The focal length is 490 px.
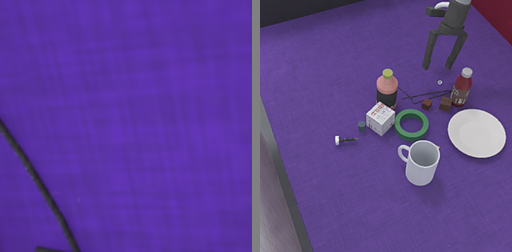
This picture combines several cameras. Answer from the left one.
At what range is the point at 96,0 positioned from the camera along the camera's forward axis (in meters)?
0.21

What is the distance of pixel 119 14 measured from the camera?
0.21 m

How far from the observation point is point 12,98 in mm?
249

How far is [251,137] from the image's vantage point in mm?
204

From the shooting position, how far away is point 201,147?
21.5cm
